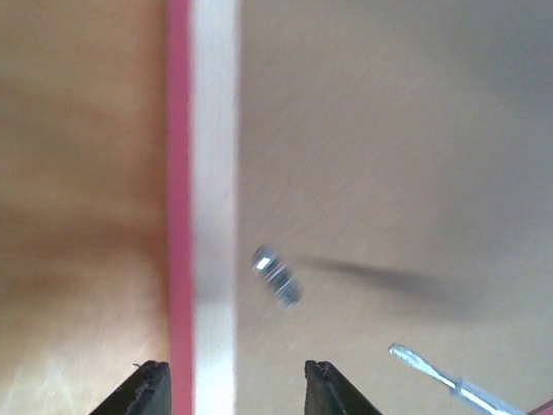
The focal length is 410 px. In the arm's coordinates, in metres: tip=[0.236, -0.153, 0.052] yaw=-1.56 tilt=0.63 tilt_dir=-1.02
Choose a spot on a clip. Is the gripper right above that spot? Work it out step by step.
Clip: pixel (275, 276)
Where the gripper would land: (188, 342)
Offset right in the picture ≈ 0.035 m
Offset up in the picture ≈ 0.016 m
Picture right, in the arm's axes = (cos(yaw), sin(yaw)) = (cos(-1.56), sin(-1.56)) = (0.011, -1.000)
Picture up, in the arm's axes = (-sin(yaw), cos(yaw)) = (1.000, 0.011)
Move = offset right * picture right + offset up * picture up = 0.035 * (0.011, -1.000) + 0.016 * (1.000, 0.011) = (0.016, -0.035) m
New position = tip + move = (0.236, -0.153) + (0.016, -0.035) = (0.252, -0.188) m
Length of the move = sqrt(0.016^2 + (-0.035)^2) = 0.038 m
Lined up (within 0.02 m)? 0.038 >= 0.02, so no
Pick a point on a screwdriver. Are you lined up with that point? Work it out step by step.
Screwdriver: pixel (487, 404)
Where the gripper would land: (188, 342)
Offset right in the picture ≈ 0.076 m
Offset up in the picture ≈ -0.018 m
Picture right, in the arm's axes = (cos(yaw), sin(yaw)) = (cos(-1.56), sin(-1.56)) = (0.011, -1.000)
Picture up, in the arm's axes = (-sin(yaw), cos(yaw)) = (1.000, 0.011)
Move = offset right * picture right + offset up * picture up = 0.076 * (0.011, -1.000) + (-0.018) * (1.000, 0.011) = (-0.017, -0.076) m
New position = tip + move = (0.236, -0.153) + (-0.017, -0.076) = (0.219, -0.229) m
Length of the move = sqrt((-0.017)^2 + (-0.076)^2) = 0.078 m
Lined up (within 0.02 m)? 0.078 >= 0.02, so no
